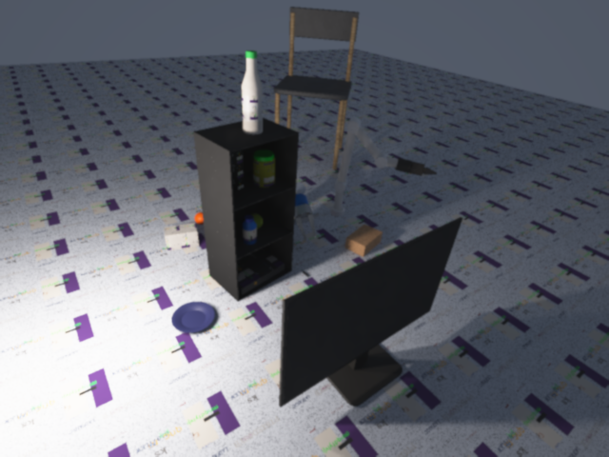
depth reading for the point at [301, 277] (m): 1.5
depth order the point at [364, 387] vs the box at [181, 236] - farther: box at [181, 236]
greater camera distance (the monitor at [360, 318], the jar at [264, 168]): jar
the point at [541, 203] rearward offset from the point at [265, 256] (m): 0.6
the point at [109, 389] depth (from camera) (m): 1.0
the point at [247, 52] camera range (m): 1.0
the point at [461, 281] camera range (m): 1.5
